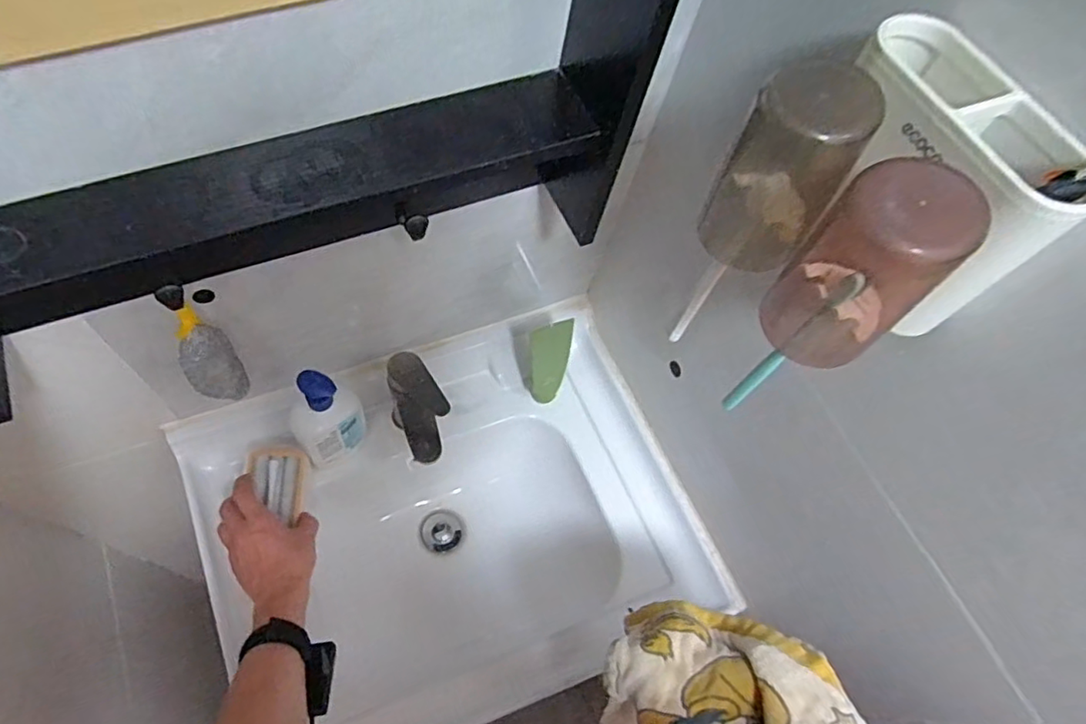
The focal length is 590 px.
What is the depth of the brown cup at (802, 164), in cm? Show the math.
Edge pixels: (851, 61), (722, 266)
Actual size ≈ 15.2 cm
Size in pixels = sqrt((851 - 722)^2 + (266 - 61)^2) = 242 px
Distance = focal length * actual size / size in pixels = 590 * 15.2 / 242 = 37.1 cm
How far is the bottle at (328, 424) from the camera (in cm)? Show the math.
Edge pixels: (319, 371), (319, 466)
Actual size ≈ 11.9 cm
Size in pixels = 466 - 371 = 95 px
Distance = focal length * actual size / size in pixels = 590 * 11.9 / 95 = 73.9 cm
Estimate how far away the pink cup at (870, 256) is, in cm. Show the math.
Edge pixels: (772, 349), (962, 173)
Actual size ≈ 14.9 cm
Size in pixels = sqrt((962 - 772)^2 + (349 - 173)^2) = 259 px
Distance = focal length * actual size / size in pixels = 590 * 14.9 / 259 = 33.9 cm
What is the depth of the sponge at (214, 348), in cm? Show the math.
Edge pixels: (186, 302), (239, 400)
Actual size ≈ 11.1 cm
Size in pixels = sqrt((239 - 186)^2 + (400 - 302)^2) = 111 px
Distance = focal length * actual size / size in pixels = 590 * 11.1 / 111 = 59.0 cm
